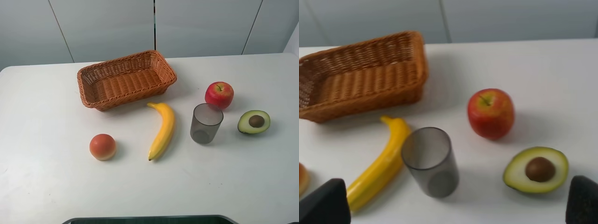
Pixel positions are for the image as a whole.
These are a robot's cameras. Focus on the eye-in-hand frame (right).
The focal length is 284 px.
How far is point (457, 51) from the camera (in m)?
0.689
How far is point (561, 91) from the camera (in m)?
0.541
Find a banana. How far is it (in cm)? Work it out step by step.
Pixel: (383, 164)
Endpoints: (360, 207), (402, 119)
Span in pixels = sqrt((402 - 360)^2 + (207 - 119)^2) = 98 px
True span ≈ 16.3 cm
Depth = focal length * true span / span in pixels = 284 * 16.3 / 98 = 47.2 cm
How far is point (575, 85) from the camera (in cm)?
54.5
